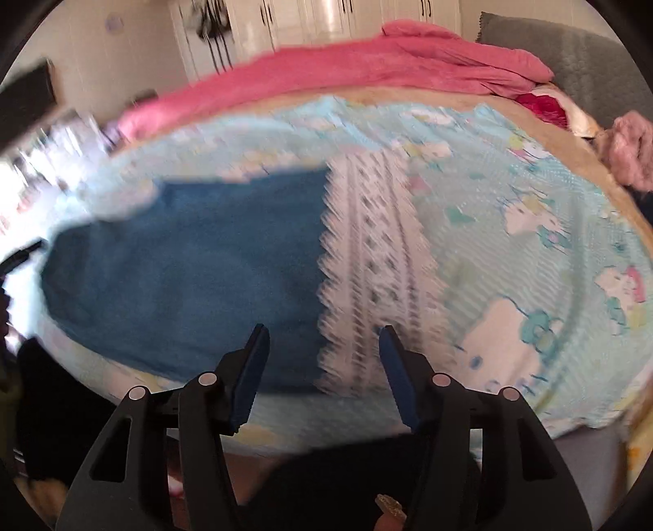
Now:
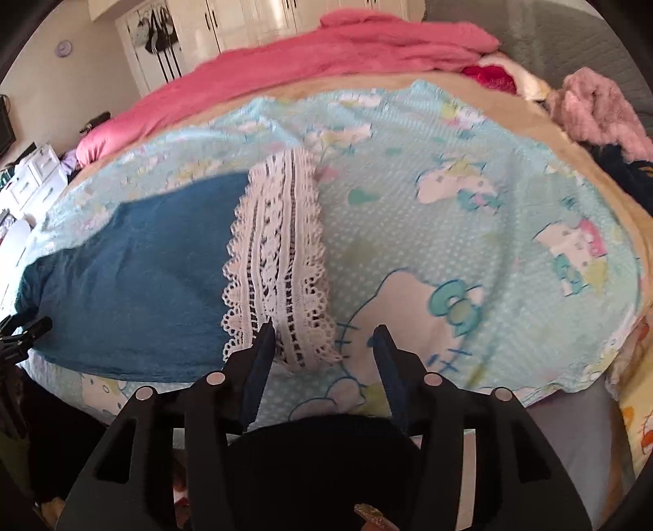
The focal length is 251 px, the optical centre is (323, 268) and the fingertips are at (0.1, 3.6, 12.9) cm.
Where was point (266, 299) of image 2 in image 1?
[378, 306]
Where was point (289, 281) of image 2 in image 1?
[411, 291]
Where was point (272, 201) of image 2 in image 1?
[370, 200]
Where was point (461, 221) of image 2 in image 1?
[540, 256]
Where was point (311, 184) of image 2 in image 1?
[408, 194]
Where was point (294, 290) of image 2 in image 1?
[417, 302]
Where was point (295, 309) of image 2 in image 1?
[420, 322]
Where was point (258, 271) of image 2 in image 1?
[364, 273]
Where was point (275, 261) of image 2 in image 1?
[388, 266]
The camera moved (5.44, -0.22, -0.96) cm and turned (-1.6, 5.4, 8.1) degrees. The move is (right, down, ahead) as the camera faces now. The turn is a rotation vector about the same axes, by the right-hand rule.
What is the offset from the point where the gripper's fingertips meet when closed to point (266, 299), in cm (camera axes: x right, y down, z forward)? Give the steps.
In image 1: (378, 306)
Lens distortion: small
With the camera's turn undone = (378, 306) rotated by (1.6, -5.4, -8.1) degrees = (358, 292)
Shift in x = 358 - 266 = 92 px
Pixels from centre = 358 - 323 = 35 px
Depth = (focal length * move right - pixels from centre * move ahead) / shift = (251 * 5.44 - 35 * (-0.96)) / 92 = (1365.44 - (-33.6)) / 92 = 1399.04 / 92 = 15.2 cm
Right of the camera = (x - centre x) * depth / focal length = (266 - 323) * 15.2 / 251 = -3.5 cm
Down from the camera = (y - centre y) * depth / focal length = (299 - 268) * 15.2 / 251 = 1.9 cm
From the fingertips = (right, down, depth) - fingertips = (-3.5, 1.9, 15.2) - (0.1, 3.6, 12.9) = (-3.6, -1.7, 2.3) cm
Is that point where the fingertips would close? no
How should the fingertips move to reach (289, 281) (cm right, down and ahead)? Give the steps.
In image 1: (411, 291)
Lens distortion: small
With the camera's turn undone = (411, 291) rotated by (1.6, -5.4, -8.1) degrees = (387, 273)
Shift in x = 387 - 289 = 98 px
Pixels from centre = 387 - 323 = 64 px
Depth = (focal length * move right - pixels from centre * move ahead) / shift = (251 * 5.44 - 64 * (-0.96)) / 98 = (1365.44 - (-61.44)) / 98 = 1426.88 / 98 = 14.6 cm
Right of the camera = (x - centre x) * depth / focal length = (289 - 323) * 14.6 / 251 = -2.0 cm
Down from the camera = (y - centre y) * depth / focal length = (281 - 268) * 14.6 / 251 = 0.8 cm
From the fingertips = (right, down, depth) - fingertips = (-2.0, 0.8, 14.6) - (0.1, 3.6, 12.9) = (-2.1, -2.8, 1.7) cm
Is that point where the fingertips would close? no
